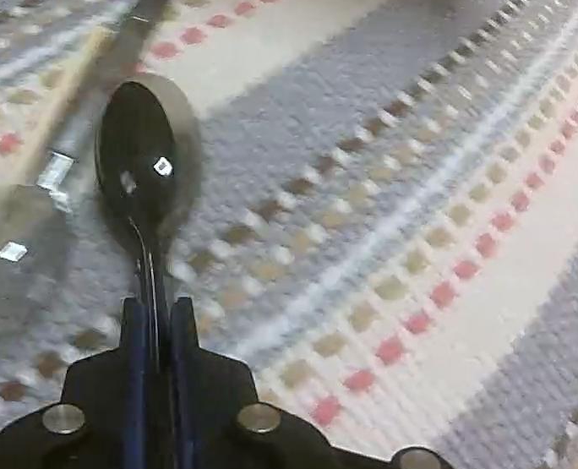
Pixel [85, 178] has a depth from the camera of 15.3 cm.
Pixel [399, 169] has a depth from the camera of 17.8 cm.
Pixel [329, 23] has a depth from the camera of 20.0 cm.
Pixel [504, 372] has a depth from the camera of 15.9 cm.
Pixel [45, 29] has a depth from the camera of 17.2 cm.
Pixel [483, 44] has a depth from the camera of 21.6 cm.
